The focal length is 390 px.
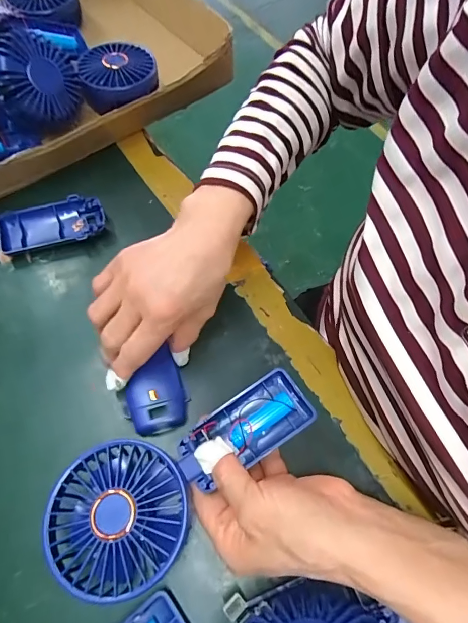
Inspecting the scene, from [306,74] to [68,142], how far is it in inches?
9.03

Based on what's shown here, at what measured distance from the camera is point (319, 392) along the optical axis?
1.029ft

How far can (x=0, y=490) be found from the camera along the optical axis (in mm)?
280

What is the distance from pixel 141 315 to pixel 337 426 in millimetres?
174

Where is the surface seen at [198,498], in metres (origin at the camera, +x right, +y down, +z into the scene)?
(-0.023, 0.123, 0.254)

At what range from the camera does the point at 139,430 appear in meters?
0.289

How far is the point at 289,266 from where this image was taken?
4.165 feet

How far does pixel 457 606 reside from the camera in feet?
0.631

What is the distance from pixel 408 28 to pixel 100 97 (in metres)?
0.326

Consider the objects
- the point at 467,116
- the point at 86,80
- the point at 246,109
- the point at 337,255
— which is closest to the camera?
the point at 467,116

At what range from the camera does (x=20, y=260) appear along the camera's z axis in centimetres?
36.2

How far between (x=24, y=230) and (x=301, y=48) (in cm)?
29.3

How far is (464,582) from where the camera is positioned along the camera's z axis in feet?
0.658

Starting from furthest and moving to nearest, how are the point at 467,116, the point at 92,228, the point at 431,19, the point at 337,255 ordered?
the point at 337,255, the point at 92,228, the point at 431,19, the point at 467,116

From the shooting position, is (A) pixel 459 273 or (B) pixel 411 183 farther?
(B) pixel 411 183

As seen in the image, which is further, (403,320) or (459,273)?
(403,320)

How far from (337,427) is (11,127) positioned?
1.473ft

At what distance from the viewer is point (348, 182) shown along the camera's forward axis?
4.229 ft

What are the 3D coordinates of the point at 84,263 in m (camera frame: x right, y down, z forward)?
(-0.143, -0.047, 0.371)

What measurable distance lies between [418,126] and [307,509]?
0.719 ft

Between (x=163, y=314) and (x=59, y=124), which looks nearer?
(x=163, y=314)

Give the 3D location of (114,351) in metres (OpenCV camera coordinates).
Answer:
(-0.087, 0.029, 0.280)

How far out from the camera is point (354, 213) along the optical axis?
1350 millimetres
